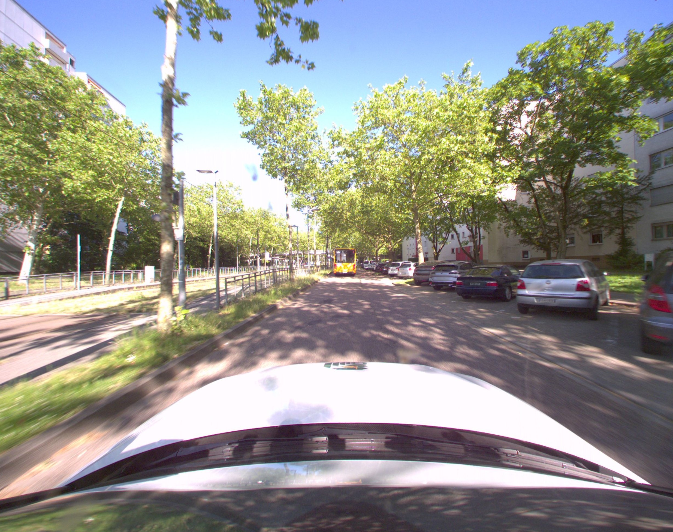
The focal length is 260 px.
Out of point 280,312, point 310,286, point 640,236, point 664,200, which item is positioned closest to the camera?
point 280,312

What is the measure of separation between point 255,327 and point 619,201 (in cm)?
2863

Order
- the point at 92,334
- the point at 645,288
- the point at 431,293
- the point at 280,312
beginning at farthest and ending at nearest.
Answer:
the point at 431,293, the point at 280,312, the point at 92,334, the point at 645,288

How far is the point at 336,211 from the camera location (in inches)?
1282

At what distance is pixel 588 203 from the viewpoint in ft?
68.3

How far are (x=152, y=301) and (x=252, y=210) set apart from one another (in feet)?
101

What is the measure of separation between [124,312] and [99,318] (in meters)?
0.89

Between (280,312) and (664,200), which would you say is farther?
(664,200)

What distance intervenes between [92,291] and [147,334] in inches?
512

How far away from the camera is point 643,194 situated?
21.2 metres

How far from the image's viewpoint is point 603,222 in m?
21.8

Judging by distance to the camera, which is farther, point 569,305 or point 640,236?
point 640,236

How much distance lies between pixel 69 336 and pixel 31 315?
5.39 m

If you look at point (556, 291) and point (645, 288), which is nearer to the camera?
point (645, 288)

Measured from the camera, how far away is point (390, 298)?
438 inches

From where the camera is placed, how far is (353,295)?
41.0 feet

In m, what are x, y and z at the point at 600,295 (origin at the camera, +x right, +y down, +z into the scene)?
(6.83, 0.77, 6.70)

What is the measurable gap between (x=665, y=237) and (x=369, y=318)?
28.1m

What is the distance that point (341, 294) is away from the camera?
12548 mm

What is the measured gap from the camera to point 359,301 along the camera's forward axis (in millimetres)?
10246

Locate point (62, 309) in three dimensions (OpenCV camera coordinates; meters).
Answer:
(-9.27, 1.47, 9.19)

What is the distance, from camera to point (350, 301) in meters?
10.4

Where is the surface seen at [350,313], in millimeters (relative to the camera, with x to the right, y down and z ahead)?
(425, 1413, 7984)
